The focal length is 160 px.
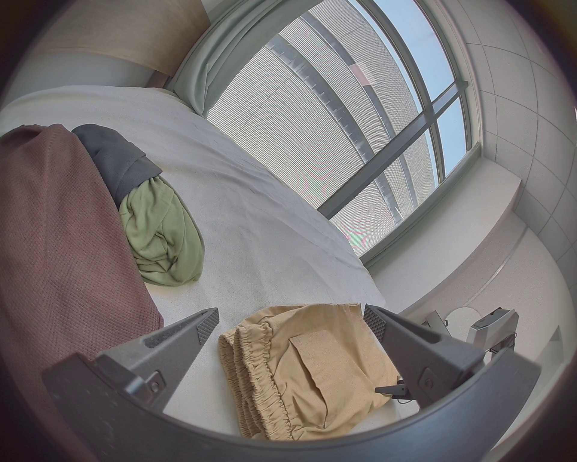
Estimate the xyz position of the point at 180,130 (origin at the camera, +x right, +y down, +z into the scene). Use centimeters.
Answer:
(-33.4, -31.2, 37.0)

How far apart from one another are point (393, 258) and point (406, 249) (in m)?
0.198

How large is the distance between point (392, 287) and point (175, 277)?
2.170 m

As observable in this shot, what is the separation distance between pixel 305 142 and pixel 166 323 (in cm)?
126.7

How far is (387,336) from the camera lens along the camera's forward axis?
63mm

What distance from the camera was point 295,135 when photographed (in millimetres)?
1033

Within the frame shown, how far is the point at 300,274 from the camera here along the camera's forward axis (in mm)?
368

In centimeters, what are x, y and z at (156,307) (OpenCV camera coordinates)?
(-12.1, 6.9, 10.6)

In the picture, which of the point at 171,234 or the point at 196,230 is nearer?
the point at 171,234

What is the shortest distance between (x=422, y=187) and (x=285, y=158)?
5.718 feet

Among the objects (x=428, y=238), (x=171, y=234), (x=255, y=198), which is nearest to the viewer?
(x=171, y=234)

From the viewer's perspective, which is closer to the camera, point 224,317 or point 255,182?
point 224,317

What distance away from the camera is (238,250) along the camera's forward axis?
26.5cm

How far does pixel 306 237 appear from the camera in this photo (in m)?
0.600

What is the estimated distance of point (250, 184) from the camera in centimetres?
52.8

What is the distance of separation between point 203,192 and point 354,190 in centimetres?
133.8

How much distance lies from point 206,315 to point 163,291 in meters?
0.101

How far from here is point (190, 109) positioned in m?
0.619

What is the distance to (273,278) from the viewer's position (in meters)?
0.283

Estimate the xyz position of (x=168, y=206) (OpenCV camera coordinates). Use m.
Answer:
(-0.143, -0.030, 0.156)

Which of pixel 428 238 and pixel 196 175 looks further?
pixel 428 238

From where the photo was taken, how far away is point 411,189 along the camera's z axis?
1.518m

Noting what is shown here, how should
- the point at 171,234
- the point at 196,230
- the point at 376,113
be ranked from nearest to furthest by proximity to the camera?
1. the point at 171,234
2. the point at 196,230
3. the point at 376,113
